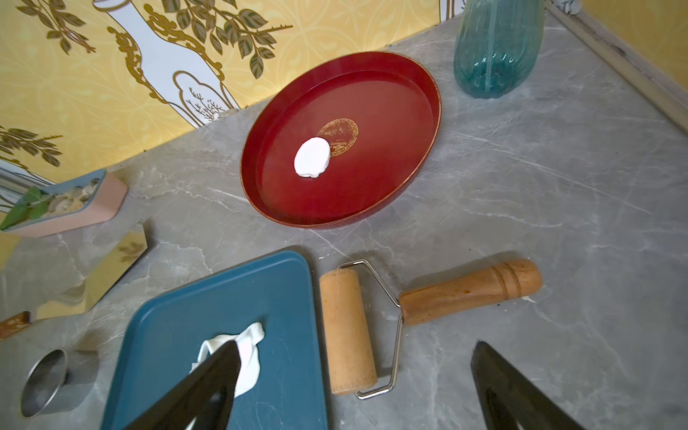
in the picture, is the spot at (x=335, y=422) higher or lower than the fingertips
lower
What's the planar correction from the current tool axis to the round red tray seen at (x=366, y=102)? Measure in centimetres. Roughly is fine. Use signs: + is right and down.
(2, -7)
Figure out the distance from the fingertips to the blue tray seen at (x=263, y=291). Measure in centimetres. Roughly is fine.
23
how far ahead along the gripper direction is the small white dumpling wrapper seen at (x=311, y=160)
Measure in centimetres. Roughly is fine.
29
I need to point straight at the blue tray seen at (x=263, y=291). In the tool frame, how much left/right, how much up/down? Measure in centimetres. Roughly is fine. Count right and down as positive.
(-11, 12)
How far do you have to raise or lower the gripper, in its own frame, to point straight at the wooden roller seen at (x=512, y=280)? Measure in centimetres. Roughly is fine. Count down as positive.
4
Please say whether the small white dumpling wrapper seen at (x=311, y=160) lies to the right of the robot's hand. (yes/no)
no
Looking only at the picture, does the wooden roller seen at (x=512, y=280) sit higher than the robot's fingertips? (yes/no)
yes
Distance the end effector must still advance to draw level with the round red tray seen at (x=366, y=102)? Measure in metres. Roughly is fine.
0.35
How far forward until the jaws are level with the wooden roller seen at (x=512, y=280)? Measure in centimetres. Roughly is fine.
9
